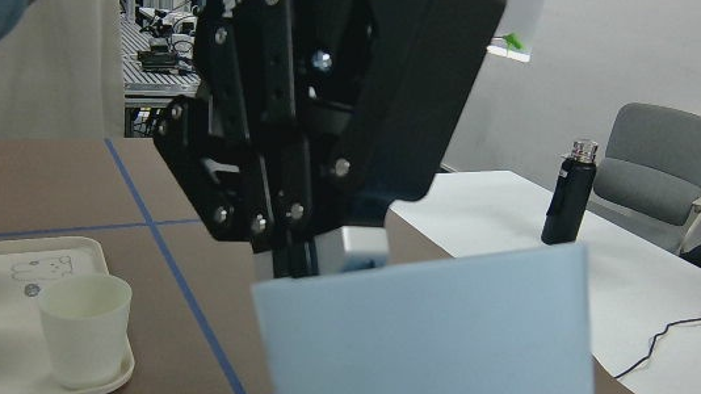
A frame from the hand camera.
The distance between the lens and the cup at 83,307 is 56.0cm.
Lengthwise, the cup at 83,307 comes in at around 10.0cm.
